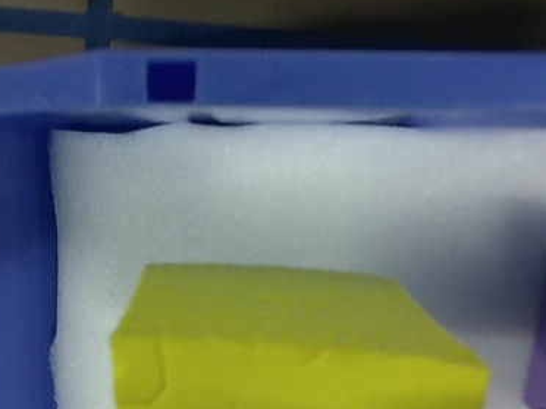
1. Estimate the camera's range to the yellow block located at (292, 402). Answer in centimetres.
10.8 centimetres
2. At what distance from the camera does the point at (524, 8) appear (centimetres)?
27.4 centimetres
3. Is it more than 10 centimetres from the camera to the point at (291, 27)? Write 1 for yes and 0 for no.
1
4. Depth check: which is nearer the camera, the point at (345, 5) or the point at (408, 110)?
the point at (408, 110)
